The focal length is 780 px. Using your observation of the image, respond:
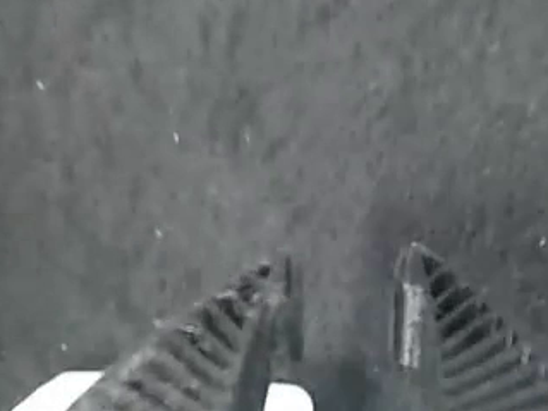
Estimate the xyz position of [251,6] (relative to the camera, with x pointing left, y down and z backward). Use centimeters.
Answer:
(0.4, -3.5, -13.7)

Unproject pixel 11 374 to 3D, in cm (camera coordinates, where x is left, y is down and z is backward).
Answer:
(4.9, 3.2, -15.5)

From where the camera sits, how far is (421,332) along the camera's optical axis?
4.45 inches

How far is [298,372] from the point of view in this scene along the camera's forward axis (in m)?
0.14

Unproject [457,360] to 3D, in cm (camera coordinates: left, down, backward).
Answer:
(-2.5, 2.1, -10.4)

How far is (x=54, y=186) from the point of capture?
0.488 ft

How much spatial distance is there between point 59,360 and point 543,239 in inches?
3.62

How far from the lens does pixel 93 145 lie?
0.15 metres

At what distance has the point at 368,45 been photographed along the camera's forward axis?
0.13 meters

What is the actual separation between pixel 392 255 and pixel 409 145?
2.0 centimetres

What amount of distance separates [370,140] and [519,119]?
2.6cm

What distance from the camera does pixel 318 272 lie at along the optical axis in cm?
14.1

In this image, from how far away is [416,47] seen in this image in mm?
133

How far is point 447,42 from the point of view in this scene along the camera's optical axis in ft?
0.43

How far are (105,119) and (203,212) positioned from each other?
0.080 feet

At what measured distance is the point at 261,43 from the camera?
0.453 ft

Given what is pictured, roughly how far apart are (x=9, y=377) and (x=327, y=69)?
84 millimetres
